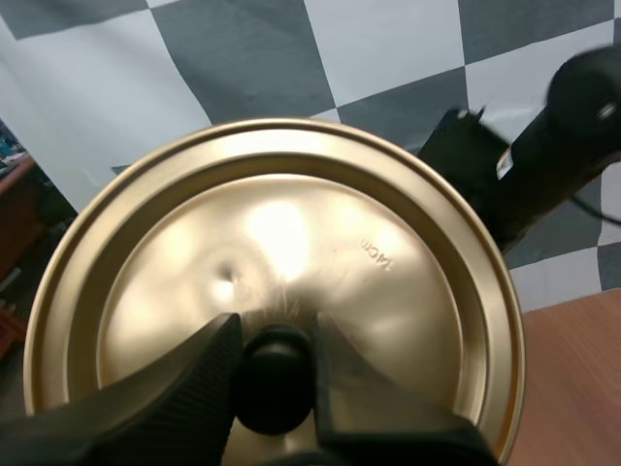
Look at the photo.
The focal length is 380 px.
Q1. In three-dimensional space, how far apart are the point at 16,144 and the point at 398,295?
A1. Around 3978 millimeters, point to point.

Q2. Give me the range from the camera to the point at 67,90.
A2. About 434 millimeters.

Q3. Please identify which of the point at 16,144 and the point at 94,262 is nearest the camera.
A3. The point at 94,262, it seems.

